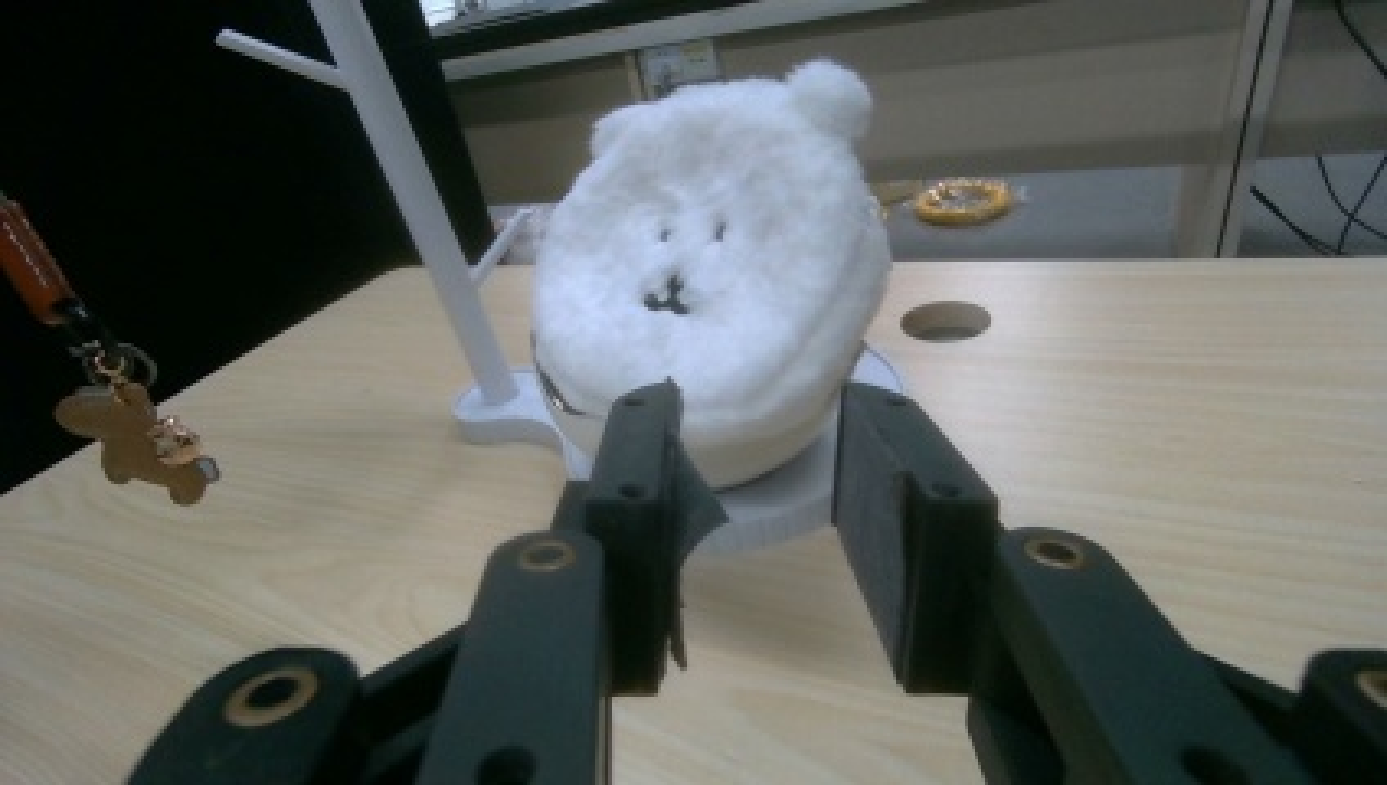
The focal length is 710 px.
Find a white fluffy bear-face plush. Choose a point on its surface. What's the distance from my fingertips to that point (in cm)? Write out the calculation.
Where the fingertips would meet: pixel (748, 434), depth ≈ 11.2 cm
White fluffy bear-face plush: pixel (714, 256), depth ≈ 24.2 cm
Ahead = object depth − fingertip depth = 24.2 − 11.2 = 13.0 cm
Right of the fingertips ≈ -0.1 cm
Down from the fingertips ≈ -5.3 cm
Total distance = √(ahead² + right² + down²) = √(13.0² + (-0.1)² + (-5.3)²) = 14.0 cm
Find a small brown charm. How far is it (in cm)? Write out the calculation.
Pixel: (152, 449)
Opposite edges: (107, 472), (161, 419)
Apparent size = √((161 − 107)² + (472 − 419)²) = 76 px
Actual size ≈ 2.7 cm
Depth = focal length × actual size ÷ apparent size = 710 × 2.7 ÷ 76 = 25.2 cm
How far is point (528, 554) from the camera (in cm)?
6.9
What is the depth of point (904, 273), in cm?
47.1
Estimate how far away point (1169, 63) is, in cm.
123.7
